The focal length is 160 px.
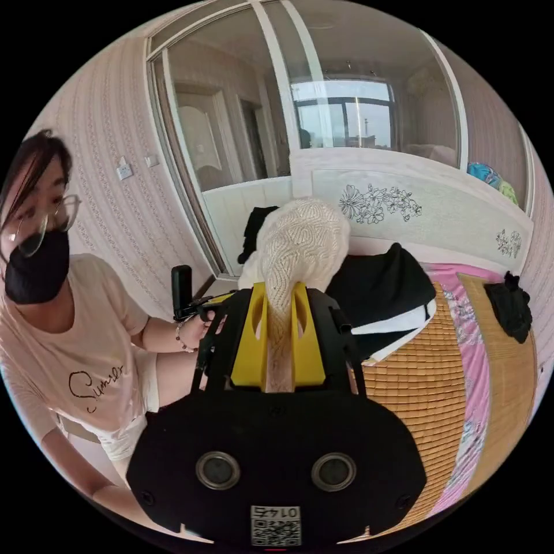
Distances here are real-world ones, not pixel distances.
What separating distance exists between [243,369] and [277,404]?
0.023m

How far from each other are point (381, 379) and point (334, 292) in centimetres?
33.1

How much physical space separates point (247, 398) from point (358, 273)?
415 millimetres

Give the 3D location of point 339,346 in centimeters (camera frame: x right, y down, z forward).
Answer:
(2.8, 3.0, 7.1)

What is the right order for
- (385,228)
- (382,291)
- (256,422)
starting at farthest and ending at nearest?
(385,228)
(382,291)
(256,422)

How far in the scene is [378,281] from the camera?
36.6 cm

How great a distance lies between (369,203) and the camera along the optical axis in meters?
0.630

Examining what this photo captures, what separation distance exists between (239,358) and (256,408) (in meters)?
0.026

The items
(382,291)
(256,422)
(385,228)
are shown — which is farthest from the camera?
(385,228)

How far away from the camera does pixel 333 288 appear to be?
40.8cm

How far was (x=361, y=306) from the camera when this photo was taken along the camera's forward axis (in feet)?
1.204

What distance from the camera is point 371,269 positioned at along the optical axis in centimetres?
38.7

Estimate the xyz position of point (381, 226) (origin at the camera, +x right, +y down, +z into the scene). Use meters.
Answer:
(0.504, -0.276, 0.676)

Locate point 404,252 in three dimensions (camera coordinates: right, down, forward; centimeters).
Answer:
(35.2, -8.5, 37.0)

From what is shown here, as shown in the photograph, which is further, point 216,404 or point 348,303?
point 348,303

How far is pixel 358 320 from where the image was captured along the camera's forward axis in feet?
1.197

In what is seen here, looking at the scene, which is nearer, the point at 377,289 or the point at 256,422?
the point at 256,422

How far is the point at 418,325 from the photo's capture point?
0.312 meters

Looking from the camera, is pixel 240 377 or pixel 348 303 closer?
pixel 240 377

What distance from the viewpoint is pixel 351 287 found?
0.390 meters

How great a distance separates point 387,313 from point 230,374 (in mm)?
399

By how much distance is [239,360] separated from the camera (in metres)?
0.066

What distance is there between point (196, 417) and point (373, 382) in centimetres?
55.0
